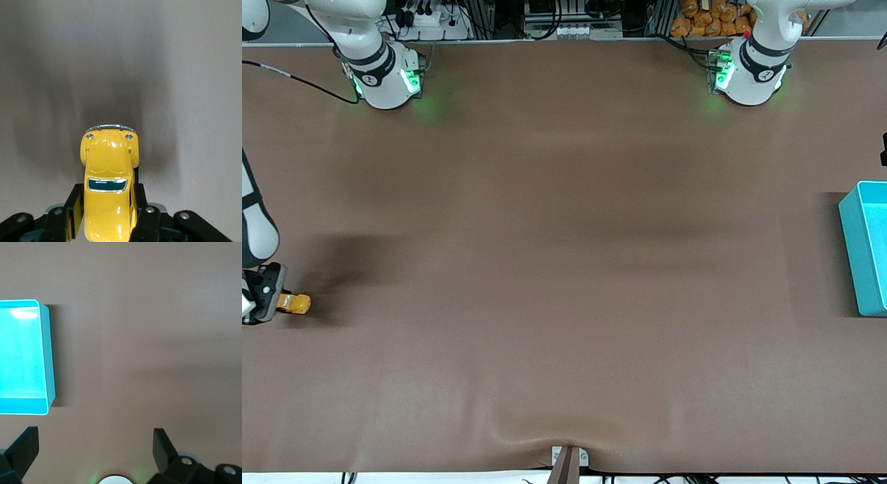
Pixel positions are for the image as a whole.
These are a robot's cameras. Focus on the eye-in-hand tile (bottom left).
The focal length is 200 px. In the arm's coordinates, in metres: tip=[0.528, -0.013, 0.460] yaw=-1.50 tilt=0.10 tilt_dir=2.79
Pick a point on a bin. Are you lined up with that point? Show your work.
Bin: pixel (46, 363)
Spot straight below the gripper: (111, 358)
Gap right in the image ~ -0.185 m
Gap up in the image ~ -0.002 m
Image right, in the arm's axes = (cos(yaw), sin(yaw)) = (cos(-1.50), sin(-1.50)) = (0.071, -0.997)
Image up, in the arm's axes = (-sin(yaw), cos(yaw)) = (0.997, 0.071)
Move = gap right * image right + gap up * image up = -0.185 * (0.071, -0.997) + (-0.002) * (0.997, 0.071) = (-0.015, 0.184) m
Goal = tip + move = (0.528, -0.013) + (-0.015, 0.184) = (0.513, 0.171) m
Distance to move = sqrt((-0.015)**2 + 0.184**2) = 0.185 m
Lined up (within 0.02 m)? 0.185 >= 0.02, so no
